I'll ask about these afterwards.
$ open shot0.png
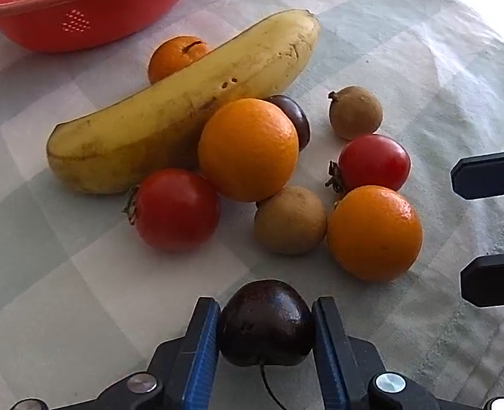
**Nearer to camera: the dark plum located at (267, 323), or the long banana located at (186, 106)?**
the dark plum

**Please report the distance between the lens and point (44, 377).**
around 12.2 cm

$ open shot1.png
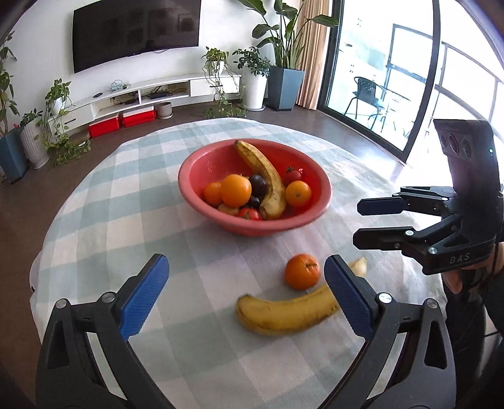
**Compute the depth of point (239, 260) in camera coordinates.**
around 21.4 cm

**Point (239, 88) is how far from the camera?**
around 183.6 cm

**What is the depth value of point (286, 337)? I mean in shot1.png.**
around 15.1 cm

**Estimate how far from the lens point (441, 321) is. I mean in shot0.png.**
around 13.5 cm

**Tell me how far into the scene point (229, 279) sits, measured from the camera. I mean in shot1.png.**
around 19.5 cm

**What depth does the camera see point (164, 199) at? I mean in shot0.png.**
around 13.8 cm

